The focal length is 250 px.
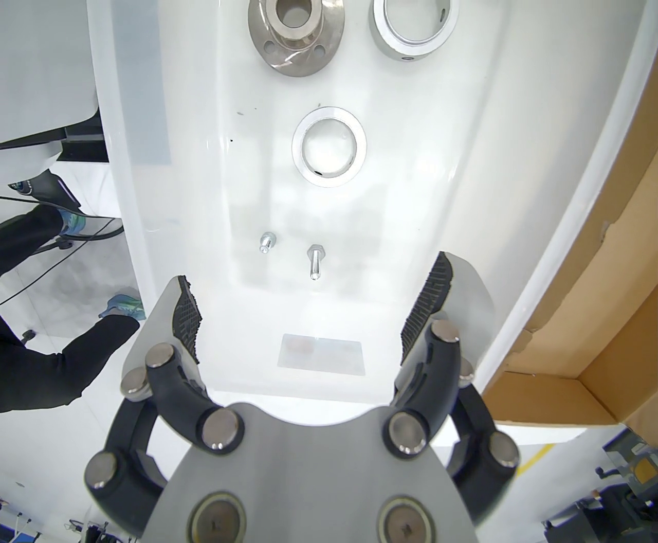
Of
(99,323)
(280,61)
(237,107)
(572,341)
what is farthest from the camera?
(99,323)

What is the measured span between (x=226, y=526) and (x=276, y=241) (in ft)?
0.599

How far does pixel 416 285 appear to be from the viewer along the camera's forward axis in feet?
0.752

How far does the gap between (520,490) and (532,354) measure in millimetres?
3416

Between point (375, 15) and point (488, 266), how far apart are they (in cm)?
20.8

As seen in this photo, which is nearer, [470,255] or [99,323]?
[470,255]

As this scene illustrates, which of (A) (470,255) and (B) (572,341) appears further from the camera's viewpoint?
(B) (572,341)

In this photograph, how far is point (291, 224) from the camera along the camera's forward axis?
0.204 m

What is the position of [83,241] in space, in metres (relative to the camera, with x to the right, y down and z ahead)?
(-0.977, -0.097, 1.005)

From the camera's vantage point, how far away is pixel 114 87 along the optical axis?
82mm

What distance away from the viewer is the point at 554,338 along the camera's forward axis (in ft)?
0.826

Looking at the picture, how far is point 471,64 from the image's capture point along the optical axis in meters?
0.147

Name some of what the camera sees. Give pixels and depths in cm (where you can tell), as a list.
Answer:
- steel flange [295,32]: 12.4 cm
- white ring [415,24]
- small clear label [322,355]

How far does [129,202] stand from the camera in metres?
0.100

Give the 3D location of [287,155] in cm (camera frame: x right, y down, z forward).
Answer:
(-2.2, -7.9, 17.8)

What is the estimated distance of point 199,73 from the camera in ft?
0.505

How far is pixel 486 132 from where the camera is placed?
0.545ft

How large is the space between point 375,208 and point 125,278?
1252 millimetres
